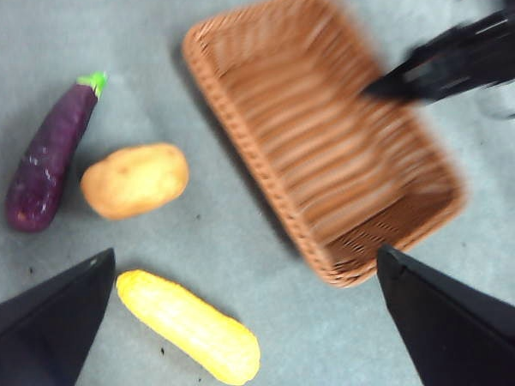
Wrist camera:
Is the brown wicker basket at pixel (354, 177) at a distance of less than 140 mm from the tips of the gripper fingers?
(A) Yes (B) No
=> (B) No
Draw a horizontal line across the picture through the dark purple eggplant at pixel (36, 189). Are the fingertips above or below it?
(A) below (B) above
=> (A) below
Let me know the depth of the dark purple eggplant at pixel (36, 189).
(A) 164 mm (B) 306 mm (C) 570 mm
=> (B) 306 mm
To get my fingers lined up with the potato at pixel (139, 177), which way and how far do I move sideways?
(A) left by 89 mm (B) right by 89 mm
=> (A) left by 89 mm
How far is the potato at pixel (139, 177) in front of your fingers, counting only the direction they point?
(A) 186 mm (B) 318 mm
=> (A) 186 mm
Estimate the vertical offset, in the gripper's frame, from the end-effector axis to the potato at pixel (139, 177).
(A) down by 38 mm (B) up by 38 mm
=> (A) down by 38 mm
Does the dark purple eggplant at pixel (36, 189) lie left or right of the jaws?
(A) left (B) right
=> (A) left
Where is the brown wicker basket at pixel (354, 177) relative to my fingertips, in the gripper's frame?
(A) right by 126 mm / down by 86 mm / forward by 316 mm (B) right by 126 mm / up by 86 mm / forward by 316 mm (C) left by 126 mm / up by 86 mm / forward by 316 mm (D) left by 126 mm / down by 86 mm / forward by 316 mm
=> (A) right by 126 mm / down by 86 mm / forward by 316 mm
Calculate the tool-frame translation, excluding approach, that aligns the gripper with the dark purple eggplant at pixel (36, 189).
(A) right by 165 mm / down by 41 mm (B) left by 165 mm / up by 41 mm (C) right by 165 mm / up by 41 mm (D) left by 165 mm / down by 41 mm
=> (D) left by 165 mm / down by 41 mm
